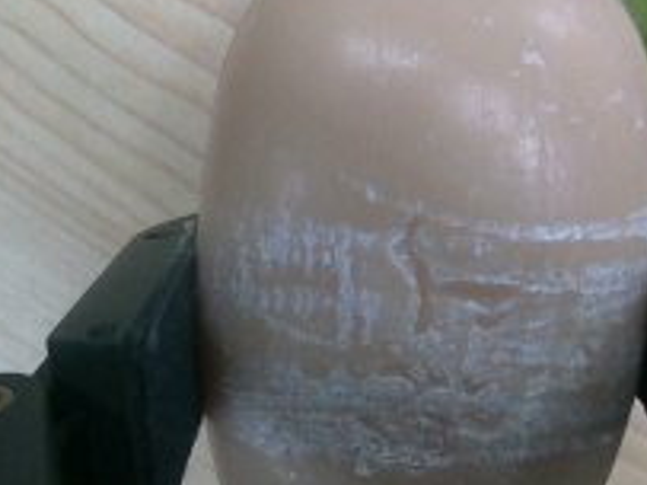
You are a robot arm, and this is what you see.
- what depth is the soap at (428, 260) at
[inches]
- 2.7 inches
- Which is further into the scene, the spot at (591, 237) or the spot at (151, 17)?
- The spot at (151, 17)
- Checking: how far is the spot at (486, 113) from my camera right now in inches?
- 2.6 inches
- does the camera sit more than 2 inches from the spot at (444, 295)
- Yep
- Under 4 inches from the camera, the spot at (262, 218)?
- Yep
